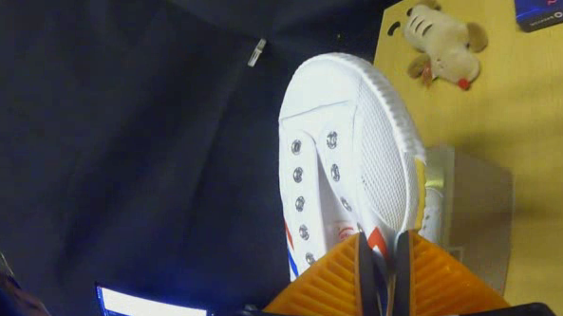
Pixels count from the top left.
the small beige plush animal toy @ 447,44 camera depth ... 45.3cm
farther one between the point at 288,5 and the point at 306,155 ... the point at 288,5
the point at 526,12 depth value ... 32.0cm
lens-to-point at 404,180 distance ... 13.2cm
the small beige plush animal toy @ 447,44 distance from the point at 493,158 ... 24.9cm
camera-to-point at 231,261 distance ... 97.5cm
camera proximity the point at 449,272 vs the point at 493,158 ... the point at 449,272
